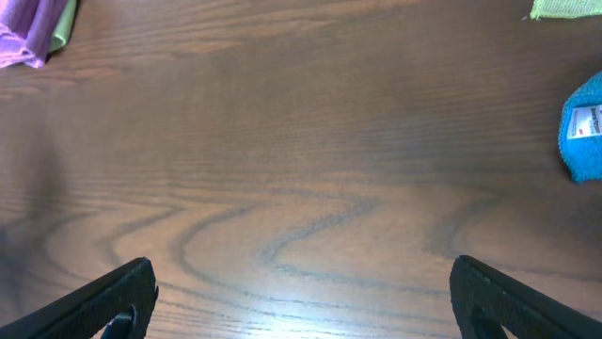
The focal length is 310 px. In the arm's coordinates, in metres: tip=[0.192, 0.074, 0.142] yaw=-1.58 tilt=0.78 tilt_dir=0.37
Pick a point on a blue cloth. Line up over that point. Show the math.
Blue cloth: at (579, 150)
Spot straight below the gripper: (367, 266)
Offset right in the image ≈ 0.145 m
Offset up in the image ≈ 0.077 m
Image right, in the arm's axes = (cos(yaw), sin(yaw)) = (cos(-1.58), sin(-1.58)) = (-0.009, -1.000)
Image up, in the arm's axes = (-sin(yaw), cos(yaw)) = (1.000, -0.009)
Move = offset right × image right + offset up × image up = 0.145 × (-0.009, -1.000) + 0.077 × (1.000, -0.009) = (0.076, -0.146) m
New position = tip + move = (0.192, 0.074) + (0.076, -0.146) = (0.268, -0.072) m
Distance to move = √(0.076² + (-0.146)²) = 0.165 m
Lined up before moving (within 0.02 m)? 0.165 ≥ 0.02, so no
